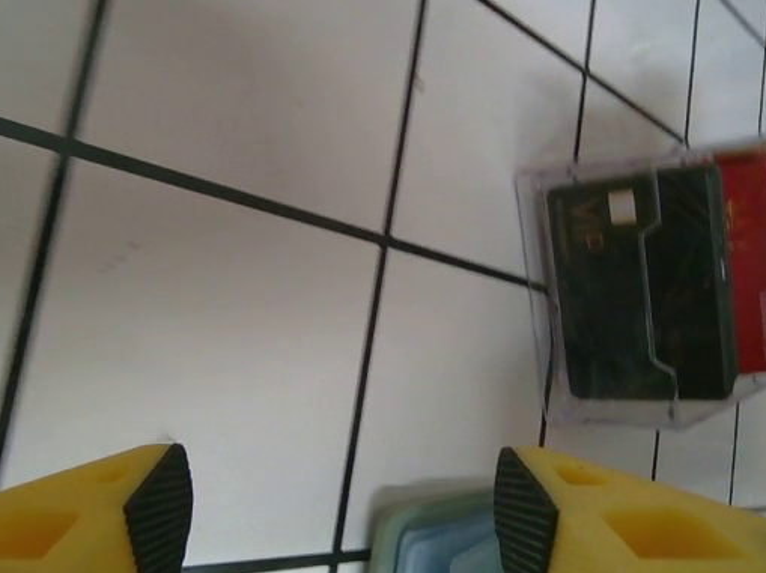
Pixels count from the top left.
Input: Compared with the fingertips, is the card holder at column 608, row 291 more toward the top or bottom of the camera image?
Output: top
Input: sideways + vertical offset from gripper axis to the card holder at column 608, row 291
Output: right: 102 mm; down: 40 mm
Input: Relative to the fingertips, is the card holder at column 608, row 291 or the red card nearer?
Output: the card holder
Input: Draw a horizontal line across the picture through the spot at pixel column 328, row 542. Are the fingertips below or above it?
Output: above
